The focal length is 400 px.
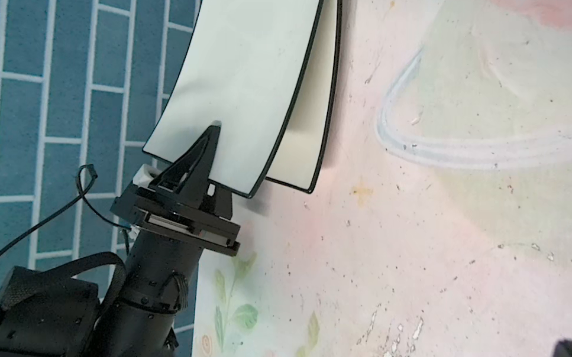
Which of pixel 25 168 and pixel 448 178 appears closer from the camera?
pixel 448 178

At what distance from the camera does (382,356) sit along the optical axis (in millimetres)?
315

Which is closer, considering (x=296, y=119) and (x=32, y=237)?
(x=296, y=119)

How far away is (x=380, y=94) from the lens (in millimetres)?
310

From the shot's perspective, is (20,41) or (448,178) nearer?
(448,178)

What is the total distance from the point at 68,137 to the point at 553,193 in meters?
0.519

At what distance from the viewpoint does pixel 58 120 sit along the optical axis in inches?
20.47

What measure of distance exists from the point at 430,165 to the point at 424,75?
6.2 centimetres

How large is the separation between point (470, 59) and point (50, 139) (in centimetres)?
47.7

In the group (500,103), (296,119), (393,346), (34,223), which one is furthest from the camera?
(34,223)

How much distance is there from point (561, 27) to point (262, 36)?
0.263 m

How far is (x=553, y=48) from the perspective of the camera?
7.93 inches

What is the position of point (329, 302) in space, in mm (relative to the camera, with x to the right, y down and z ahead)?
(42, 102, 365)

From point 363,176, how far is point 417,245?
0.071 m

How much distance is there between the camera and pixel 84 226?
555 millimetres

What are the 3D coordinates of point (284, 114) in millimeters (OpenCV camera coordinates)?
(2, -52, 348)

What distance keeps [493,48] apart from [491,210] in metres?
0.097

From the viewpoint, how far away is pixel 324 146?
341 mm

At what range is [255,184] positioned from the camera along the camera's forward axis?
35.2 centimetres

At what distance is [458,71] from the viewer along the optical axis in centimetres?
25.2

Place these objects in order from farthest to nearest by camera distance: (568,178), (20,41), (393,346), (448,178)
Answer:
(20,41) → (393,346) → (448,178) → (568,178)

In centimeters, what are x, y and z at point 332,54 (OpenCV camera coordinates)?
(4.4, -10.5, 35.2)

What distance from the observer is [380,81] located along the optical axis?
310mm
